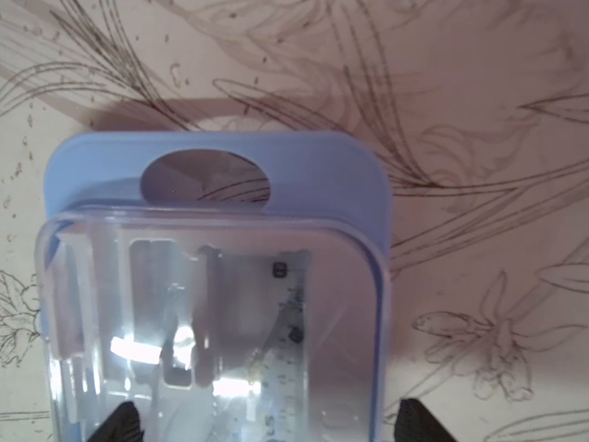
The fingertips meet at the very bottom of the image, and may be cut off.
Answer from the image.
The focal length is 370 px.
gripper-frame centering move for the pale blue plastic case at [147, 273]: left: 3.4 centimeters, up: 2.8 centimeters
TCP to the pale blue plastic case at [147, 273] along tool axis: 2.3 centimeters
